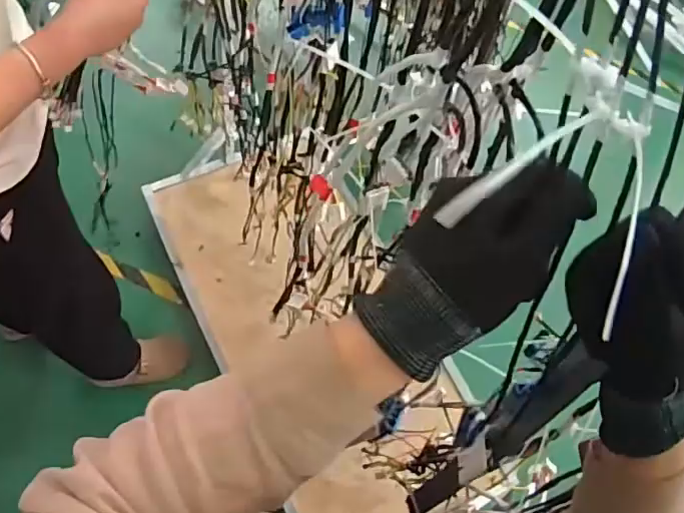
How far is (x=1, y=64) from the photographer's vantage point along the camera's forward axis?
452 millimetres

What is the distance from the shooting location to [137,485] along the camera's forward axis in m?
0.284

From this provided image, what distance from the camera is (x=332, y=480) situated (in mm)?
1289

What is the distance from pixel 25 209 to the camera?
667 mm

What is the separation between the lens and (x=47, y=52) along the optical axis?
0.501m

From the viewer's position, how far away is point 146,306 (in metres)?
1.535
